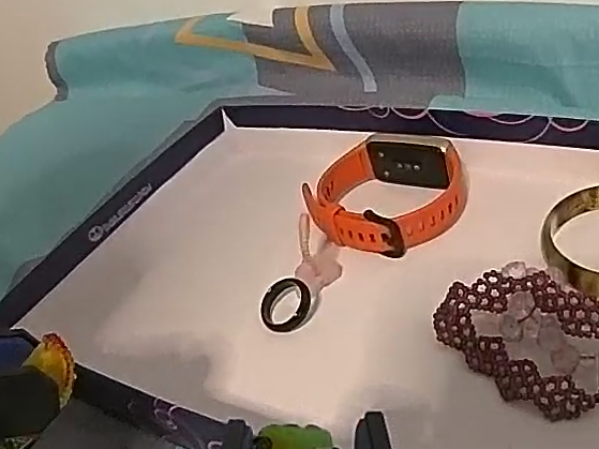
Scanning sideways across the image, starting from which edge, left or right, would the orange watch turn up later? left
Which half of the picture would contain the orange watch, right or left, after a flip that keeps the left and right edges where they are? right
